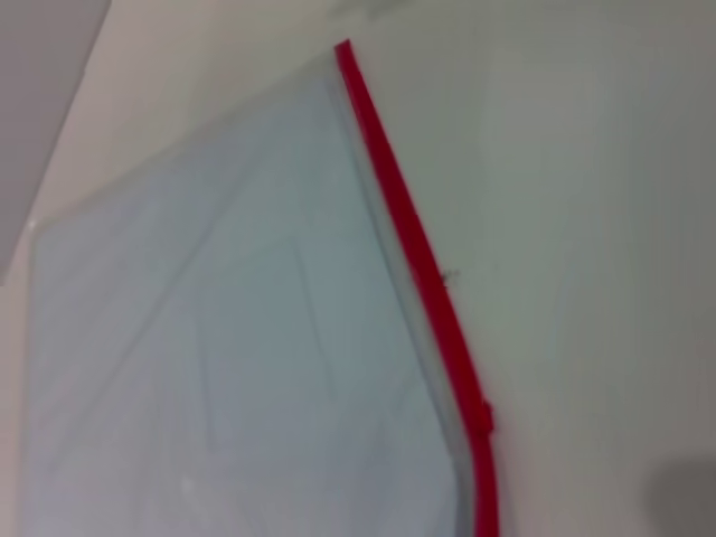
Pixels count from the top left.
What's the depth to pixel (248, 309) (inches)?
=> 13.5
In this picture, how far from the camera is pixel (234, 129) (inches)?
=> 15.7
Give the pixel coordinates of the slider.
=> (484, 416)
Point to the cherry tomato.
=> Can't see any cherry tomato
